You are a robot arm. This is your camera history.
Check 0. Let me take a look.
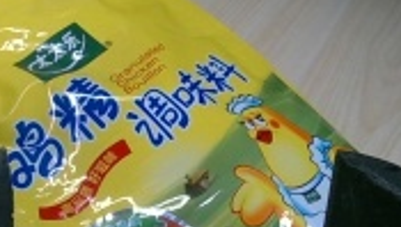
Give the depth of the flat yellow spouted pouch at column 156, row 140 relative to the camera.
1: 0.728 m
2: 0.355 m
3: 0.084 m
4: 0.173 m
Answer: 4
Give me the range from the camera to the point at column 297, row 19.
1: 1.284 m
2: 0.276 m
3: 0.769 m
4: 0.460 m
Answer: 2
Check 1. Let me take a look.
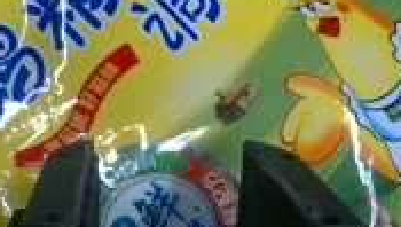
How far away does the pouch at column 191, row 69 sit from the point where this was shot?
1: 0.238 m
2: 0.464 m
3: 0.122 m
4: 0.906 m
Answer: 3
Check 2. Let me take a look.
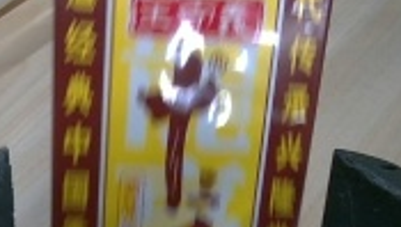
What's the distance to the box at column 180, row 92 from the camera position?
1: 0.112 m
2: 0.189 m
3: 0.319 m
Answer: 1
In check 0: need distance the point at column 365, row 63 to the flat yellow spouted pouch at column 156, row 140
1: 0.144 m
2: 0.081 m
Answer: 1
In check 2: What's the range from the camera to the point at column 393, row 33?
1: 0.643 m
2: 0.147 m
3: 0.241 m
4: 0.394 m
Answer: 3
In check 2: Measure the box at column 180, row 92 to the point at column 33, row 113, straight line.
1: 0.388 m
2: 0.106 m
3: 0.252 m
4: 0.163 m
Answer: 2
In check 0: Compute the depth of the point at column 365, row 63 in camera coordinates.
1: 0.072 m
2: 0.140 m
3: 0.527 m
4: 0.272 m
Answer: 4
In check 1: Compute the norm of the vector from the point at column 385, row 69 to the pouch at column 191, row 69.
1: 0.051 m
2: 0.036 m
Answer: 1
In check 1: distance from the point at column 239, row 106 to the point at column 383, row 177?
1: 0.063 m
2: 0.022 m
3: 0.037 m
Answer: 3
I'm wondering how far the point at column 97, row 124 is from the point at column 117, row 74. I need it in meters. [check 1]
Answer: 0.013 m
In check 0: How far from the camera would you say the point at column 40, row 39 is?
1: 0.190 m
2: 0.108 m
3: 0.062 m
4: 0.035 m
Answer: 1
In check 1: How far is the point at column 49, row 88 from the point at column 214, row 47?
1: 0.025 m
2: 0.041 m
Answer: 2
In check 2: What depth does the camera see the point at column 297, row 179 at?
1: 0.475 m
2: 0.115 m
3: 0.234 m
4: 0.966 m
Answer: 2
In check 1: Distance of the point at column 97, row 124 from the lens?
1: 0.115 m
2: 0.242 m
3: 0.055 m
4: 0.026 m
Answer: 1
